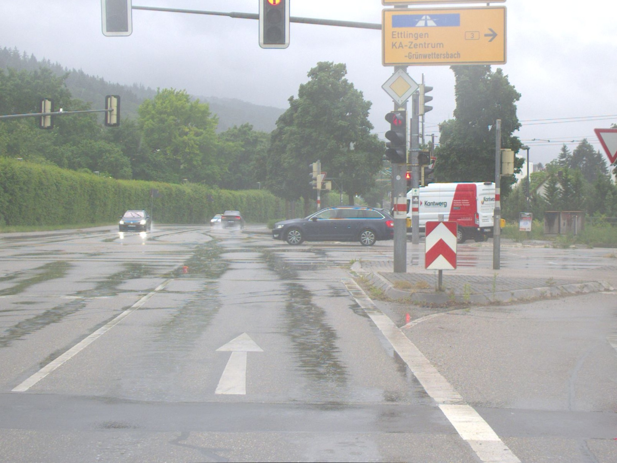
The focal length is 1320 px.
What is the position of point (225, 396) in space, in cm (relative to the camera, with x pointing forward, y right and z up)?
(1056, -66, -130)

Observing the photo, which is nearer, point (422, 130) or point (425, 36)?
point (422, 130)

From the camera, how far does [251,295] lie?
819 inches

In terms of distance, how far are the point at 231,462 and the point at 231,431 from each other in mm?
797

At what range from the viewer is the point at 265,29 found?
2784 cm

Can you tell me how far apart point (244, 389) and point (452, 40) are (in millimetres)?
18051

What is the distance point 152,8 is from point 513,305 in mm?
11352

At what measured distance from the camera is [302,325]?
2071 cm

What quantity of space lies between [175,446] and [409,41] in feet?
67.0

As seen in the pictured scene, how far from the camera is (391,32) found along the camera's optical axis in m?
27.7

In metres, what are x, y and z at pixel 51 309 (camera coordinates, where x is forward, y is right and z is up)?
(18.17, -3.55, -1.06)

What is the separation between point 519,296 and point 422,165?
258cm

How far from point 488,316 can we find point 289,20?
11375mm

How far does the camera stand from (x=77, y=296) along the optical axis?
67.0 ft

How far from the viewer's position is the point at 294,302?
20.4 m

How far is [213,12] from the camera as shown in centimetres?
2804

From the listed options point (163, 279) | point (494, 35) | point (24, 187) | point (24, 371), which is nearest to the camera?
point (24, 371)

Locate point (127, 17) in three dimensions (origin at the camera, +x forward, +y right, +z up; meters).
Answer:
(27.77, -3.80, 4.48)

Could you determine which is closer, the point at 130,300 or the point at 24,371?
the point at 24,371

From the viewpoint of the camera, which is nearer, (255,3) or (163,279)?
(163,279)

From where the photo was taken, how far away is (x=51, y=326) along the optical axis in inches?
620

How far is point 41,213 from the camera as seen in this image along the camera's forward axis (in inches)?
3077

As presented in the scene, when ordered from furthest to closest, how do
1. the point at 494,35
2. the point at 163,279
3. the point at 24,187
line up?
1. the point at 24,187
2. the point at 494,35
3. the point at 163,279
